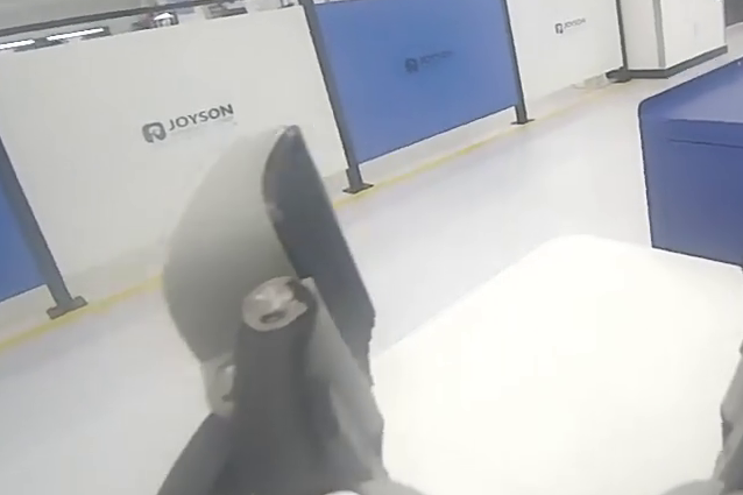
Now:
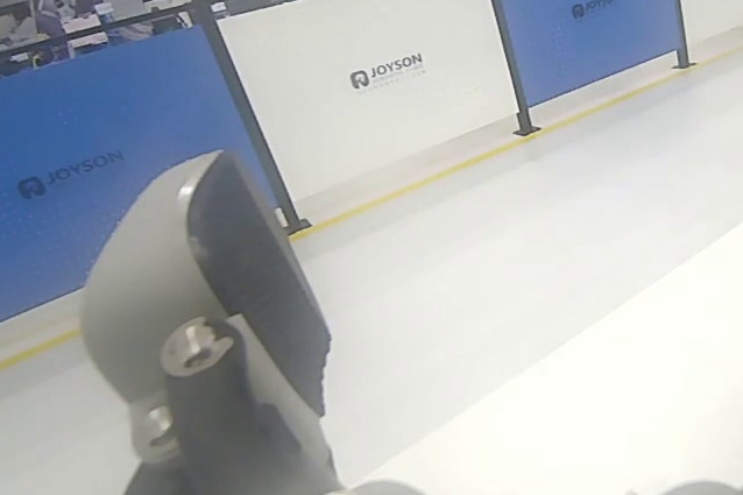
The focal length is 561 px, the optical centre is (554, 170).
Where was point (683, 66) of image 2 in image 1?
[521, 122]
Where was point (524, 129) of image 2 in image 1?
[354, 186]
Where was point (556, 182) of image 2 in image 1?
[389, 241]
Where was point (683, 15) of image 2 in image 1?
[519, 73]
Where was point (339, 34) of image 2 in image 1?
[138, 82]
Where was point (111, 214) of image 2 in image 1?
out of view
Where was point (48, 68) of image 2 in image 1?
out of view
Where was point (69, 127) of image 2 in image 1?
out of view
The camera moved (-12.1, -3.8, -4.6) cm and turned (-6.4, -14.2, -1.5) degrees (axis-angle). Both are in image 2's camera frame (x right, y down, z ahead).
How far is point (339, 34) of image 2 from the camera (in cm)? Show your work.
Same point in image 1: (138, 82)
Lens distortion: too large to triangulate
Estimated depth ≈ 280.3 cm
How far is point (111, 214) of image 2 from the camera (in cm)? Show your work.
Same point in image 1: out of view, so can't triangulate
Estimated depth ≈ 243.8 cm
